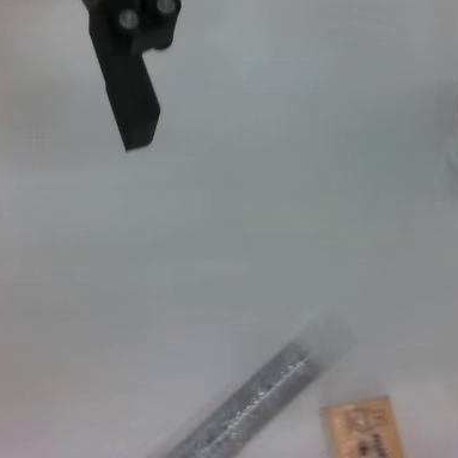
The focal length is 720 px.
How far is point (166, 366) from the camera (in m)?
0.246
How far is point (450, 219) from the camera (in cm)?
27.8
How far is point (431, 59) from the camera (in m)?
0.312
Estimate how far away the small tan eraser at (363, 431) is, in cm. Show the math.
Physical size ≈ 2.3 cm
Endpoints: (329, 439), (396, 425)
Size in the image = sqrt((396 - 329)^2 + (439 - 425)^2) = 68 px
Distance from the camera = focal length * physical size / size in the image = 720 * 2.3 / 68 = 24.4 cm
